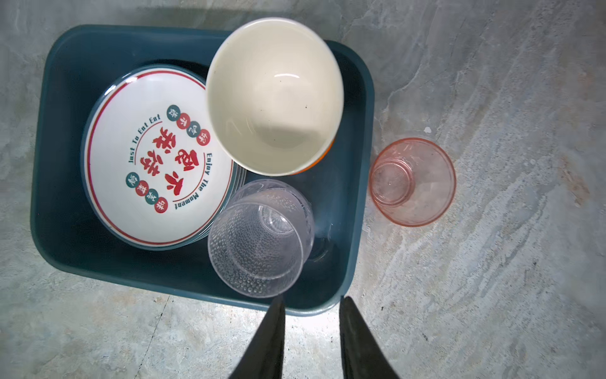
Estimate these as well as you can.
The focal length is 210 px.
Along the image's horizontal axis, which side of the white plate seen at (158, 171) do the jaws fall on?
right
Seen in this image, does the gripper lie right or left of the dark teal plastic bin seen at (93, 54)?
right
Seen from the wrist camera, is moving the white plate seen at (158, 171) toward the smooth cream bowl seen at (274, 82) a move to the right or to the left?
right
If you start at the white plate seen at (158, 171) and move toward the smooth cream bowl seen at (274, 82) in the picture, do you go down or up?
up
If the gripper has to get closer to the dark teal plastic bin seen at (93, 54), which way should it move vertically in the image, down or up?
up
